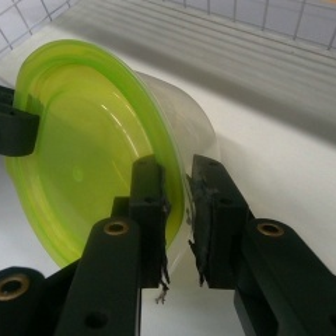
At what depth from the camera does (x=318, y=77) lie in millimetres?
209

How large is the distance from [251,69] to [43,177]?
15.9cm

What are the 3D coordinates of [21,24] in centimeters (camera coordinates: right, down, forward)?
(-15.9, -15.6, 31.8)

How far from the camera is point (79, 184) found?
0.141 m

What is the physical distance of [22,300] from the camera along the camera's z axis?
0.051 metres

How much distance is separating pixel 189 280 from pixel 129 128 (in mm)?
95

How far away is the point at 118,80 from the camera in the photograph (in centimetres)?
10.2

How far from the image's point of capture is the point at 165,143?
0.098 meters

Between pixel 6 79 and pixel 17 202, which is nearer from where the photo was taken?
pixel 17 202

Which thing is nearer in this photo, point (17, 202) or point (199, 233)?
point (199, 233)

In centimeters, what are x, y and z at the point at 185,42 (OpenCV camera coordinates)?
(1.4, -10.1, 24.7)

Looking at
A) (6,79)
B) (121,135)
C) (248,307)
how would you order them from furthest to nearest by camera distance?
(6,79) → (121,135) → (248,307)

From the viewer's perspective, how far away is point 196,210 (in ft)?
0.290

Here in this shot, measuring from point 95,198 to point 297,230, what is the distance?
0.331ft

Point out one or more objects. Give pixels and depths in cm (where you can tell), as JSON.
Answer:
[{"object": "lid", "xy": [88, 156], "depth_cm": 13.1}, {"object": "tub", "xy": [185, 118]}]

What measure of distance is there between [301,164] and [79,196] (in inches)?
4.82

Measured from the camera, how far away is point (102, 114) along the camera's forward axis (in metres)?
0.117

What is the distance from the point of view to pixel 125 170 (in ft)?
0.383
